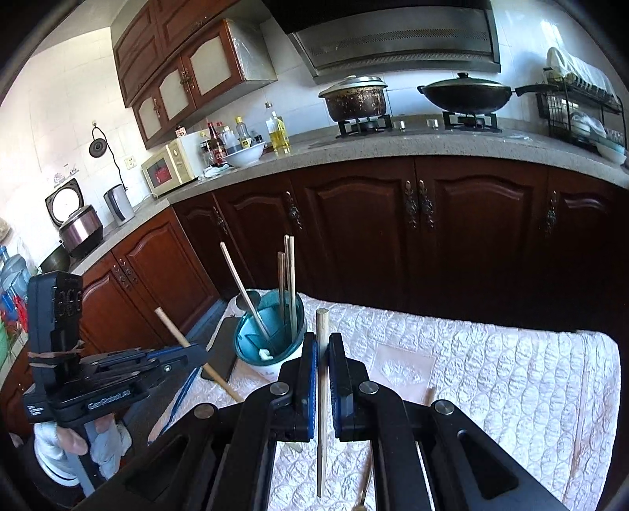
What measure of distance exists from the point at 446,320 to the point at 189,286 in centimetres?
132.8

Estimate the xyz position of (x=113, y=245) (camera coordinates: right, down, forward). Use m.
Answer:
(-0.956, -0.159, 0.837)

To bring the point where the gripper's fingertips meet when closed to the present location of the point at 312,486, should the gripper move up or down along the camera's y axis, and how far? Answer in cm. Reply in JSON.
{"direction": "down", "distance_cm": 24.8}

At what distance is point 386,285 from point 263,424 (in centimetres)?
85.5

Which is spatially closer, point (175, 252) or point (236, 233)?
point (236, 233)

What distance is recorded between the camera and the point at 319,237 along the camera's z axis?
0.86m

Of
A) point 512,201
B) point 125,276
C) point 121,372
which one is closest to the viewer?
point 121,372

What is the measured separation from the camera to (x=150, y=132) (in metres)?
1.16

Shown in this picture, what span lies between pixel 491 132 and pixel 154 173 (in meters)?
1.79

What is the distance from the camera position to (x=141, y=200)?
1344 mm

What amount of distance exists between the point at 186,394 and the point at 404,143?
0.77 meters

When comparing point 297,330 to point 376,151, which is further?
point 376,151

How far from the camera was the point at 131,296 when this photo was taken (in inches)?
37.60

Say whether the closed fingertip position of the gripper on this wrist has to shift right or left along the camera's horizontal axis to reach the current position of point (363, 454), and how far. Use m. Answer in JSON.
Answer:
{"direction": "right", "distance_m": 0.063}

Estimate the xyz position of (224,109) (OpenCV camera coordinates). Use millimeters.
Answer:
(-590, -1090, 1193)

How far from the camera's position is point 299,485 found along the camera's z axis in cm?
24.7

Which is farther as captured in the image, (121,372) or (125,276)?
(125,276)

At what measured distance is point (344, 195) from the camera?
27.99 inches

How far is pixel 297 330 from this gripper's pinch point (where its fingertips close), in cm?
23.2

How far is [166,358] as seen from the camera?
0.16m

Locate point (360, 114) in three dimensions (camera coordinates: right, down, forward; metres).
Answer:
(0.148, -0.556, 0.673)

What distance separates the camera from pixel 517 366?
254mm

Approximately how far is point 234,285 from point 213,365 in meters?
0.92

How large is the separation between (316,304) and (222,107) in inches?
58.83

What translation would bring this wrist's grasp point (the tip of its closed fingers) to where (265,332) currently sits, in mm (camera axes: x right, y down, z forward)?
(-85, 51, 260)

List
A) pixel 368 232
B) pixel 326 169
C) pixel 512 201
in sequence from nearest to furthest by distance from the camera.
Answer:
pixel 512 201 → pixel 326 169 → pixel 368 232

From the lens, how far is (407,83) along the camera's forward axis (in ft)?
2.53
